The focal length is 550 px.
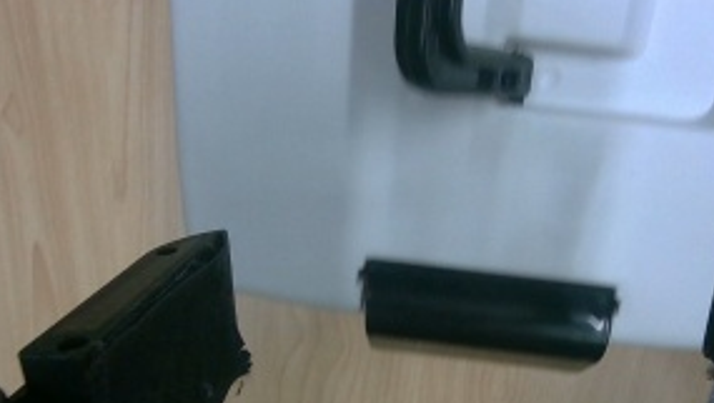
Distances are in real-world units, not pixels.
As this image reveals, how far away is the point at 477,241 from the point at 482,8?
60 mm

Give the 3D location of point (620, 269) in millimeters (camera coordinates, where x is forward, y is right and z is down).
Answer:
(141, 72, 18)

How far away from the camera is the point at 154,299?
3.05 inches

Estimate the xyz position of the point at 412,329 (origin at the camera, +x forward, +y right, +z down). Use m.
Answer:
(0.152, 0.016, 0.036)

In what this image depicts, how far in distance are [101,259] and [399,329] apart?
0.247 m

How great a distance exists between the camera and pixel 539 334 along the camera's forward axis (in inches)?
5.70

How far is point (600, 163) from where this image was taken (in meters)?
0.137

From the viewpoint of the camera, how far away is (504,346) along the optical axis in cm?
14.9

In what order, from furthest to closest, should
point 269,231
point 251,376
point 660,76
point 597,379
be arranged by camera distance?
point 251,376 > point 597,379 > point 269,231 > point 660,76

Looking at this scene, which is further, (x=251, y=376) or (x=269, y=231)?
(x=251, y=376)

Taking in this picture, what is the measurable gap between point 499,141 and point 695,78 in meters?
0.051

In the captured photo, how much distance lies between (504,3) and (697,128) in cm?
5.9

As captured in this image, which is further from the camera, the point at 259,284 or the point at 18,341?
the point at 18,341

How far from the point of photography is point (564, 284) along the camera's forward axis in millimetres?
144

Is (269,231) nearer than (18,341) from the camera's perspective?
Yes

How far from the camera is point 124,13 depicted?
29.6cm

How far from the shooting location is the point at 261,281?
16.1 centimetres

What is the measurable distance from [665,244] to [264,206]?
110 mm

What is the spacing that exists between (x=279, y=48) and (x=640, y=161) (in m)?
0.097

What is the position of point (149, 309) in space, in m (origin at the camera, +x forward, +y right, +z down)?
(0.075, -0.027, 0.014)

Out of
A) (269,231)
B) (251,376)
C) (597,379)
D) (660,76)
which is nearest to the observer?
(660,76)

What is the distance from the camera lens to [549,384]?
307 mm

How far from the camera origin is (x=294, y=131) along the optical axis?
147 millimetres
